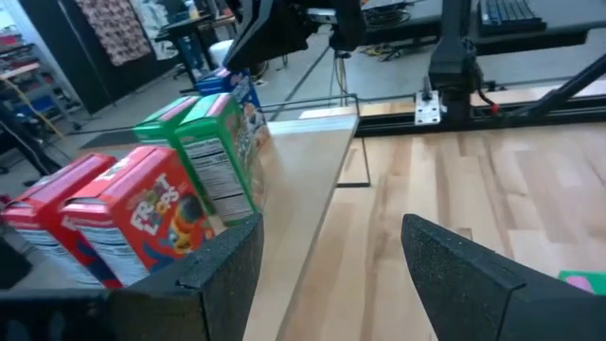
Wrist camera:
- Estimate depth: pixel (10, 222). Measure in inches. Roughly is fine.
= 8
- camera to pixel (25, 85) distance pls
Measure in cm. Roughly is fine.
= 404
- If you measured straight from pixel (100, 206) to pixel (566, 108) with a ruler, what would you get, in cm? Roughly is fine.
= 75
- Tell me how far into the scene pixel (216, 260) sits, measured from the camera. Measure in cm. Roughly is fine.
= 7
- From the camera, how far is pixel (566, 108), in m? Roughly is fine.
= 0.58
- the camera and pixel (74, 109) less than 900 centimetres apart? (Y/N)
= Y
